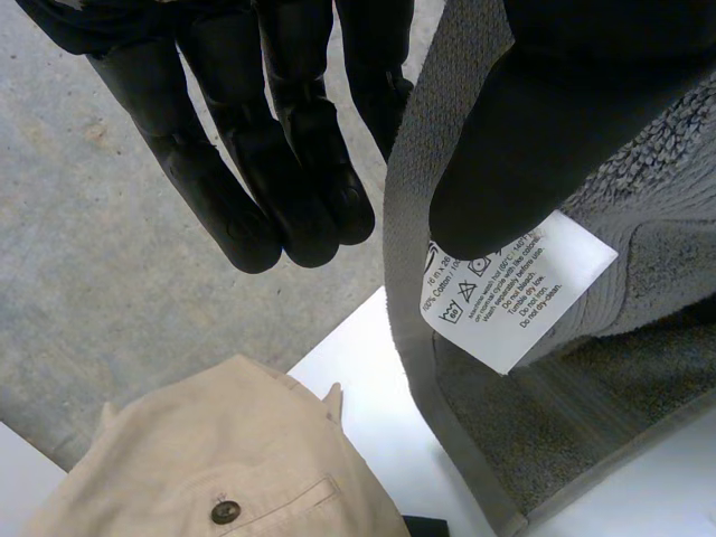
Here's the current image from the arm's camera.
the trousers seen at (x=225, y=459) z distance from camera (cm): 29.3
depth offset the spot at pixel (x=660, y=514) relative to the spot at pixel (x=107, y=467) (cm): -5.2
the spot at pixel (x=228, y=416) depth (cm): 34.7
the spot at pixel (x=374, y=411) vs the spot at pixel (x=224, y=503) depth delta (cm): 16.7
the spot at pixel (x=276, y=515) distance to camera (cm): 24.3
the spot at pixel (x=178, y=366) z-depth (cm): 60.9
